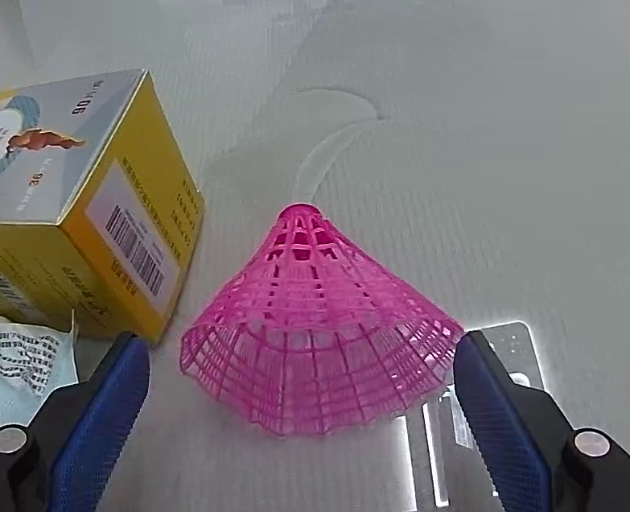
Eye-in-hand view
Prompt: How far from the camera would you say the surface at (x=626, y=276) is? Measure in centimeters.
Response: 15.2 cm.

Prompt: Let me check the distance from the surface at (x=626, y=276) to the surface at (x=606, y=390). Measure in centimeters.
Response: 4.5 cm.

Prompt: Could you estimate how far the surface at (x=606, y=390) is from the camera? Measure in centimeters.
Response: 13.1 cm.

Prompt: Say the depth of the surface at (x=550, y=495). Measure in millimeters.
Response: 66 mm.

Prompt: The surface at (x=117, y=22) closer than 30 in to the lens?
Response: Yes.

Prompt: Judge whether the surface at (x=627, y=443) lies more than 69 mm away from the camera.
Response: Yes.

